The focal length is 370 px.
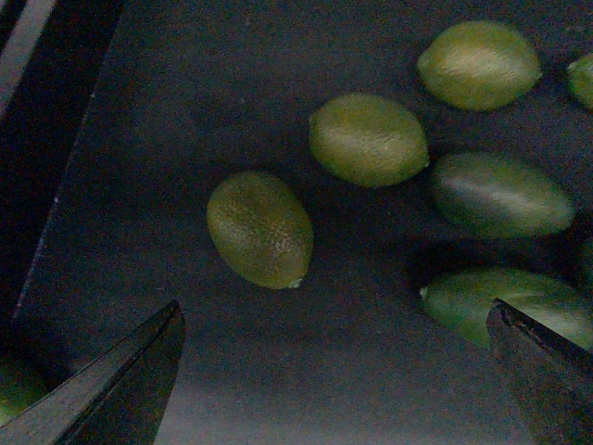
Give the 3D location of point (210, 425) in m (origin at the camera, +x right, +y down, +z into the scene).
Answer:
(-0.053, 0.123, 0.227)

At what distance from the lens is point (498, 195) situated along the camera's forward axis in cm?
22.7

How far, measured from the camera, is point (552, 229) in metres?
0.228

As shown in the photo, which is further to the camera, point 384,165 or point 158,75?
point 158,75

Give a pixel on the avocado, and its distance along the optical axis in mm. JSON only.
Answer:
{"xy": [259, 229], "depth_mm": 226}

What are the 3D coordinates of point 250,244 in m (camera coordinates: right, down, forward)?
(-0.028, 0.011, 0.226)

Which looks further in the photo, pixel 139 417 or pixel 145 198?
pixel 145 198

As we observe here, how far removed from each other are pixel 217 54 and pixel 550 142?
29.1cm

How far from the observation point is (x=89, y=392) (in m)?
0.067

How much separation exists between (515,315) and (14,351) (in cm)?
30.5

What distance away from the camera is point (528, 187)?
22.6 centimetres

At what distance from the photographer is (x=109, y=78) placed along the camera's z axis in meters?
0.343

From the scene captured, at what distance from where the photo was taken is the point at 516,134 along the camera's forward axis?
0.278 meters

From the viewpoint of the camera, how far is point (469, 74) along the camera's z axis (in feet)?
0.887

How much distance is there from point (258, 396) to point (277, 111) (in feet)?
0.719

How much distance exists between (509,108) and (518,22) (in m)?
0.096

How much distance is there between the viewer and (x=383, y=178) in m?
0.253

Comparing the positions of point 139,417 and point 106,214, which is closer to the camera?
point 139,417
